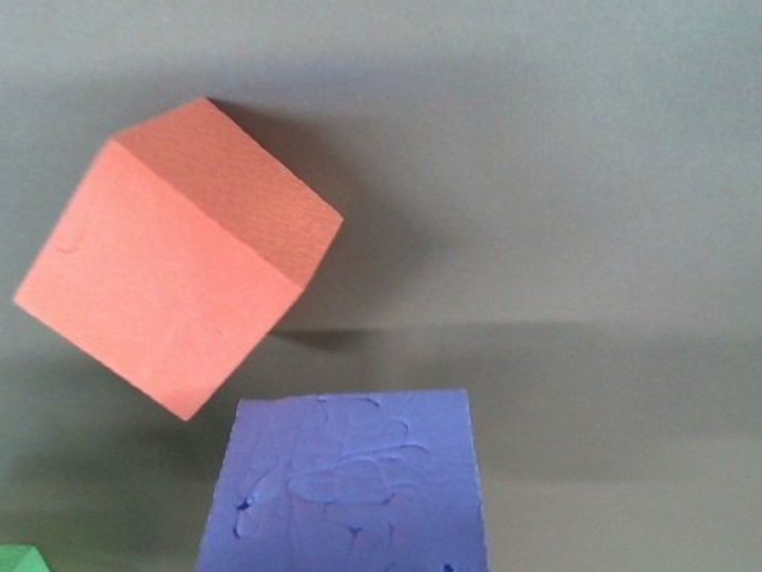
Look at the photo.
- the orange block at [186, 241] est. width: 0.059 metres
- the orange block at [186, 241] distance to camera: 0.153 metres
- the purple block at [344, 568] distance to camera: 0.122 metres
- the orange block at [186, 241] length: 0.084 metres
